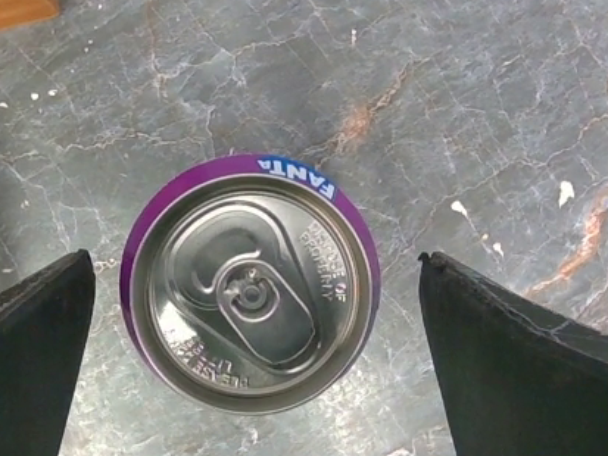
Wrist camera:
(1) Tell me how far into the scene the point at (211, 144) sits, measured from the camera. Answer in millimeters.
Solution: 237 mm
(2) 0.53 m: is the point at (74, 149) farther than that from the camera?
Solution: Nope
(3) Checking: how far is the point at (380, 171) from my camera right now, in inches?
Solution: 9.6 in
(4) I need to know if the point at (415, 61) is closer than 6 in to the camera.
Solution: Nope
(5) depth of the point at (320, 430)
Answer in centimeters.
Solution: 24.5 cm
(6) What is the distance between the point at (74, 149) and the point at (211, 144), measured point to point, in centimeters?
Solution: 5.7 cm
